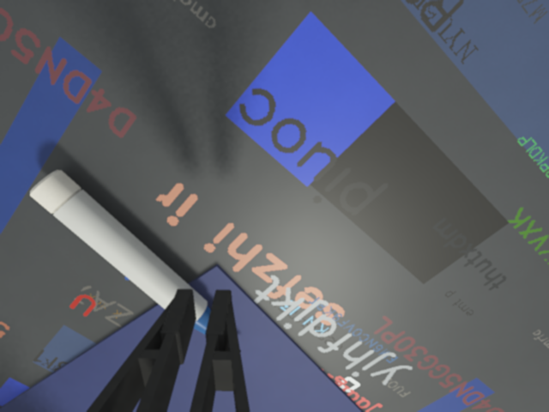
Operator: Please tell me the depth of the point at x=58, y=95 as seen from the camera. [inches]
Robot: about 6 inches
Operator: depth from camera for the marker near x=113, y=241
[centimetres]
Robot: about 15 centimetres
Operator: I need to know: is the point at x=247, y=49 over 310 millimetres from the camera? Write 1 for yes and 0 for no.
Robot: 0
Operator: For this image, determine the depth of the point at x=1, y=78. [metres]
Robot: about 0.14 metres
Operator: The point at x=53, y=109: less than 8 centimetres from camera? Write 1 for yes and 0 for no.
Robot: 0
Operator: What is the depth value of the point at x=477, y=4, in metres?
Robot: about 0.12 metres
